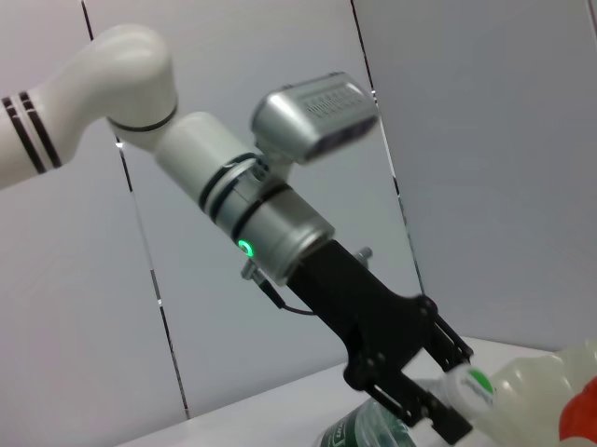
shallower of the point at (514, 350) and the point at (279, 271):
the point at (279, 271)
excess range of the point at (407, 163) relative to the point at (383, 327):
51 cm
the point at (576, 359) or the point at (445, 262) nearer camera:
the point at (576, 359)
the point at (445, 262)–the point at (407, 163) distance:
17 cm
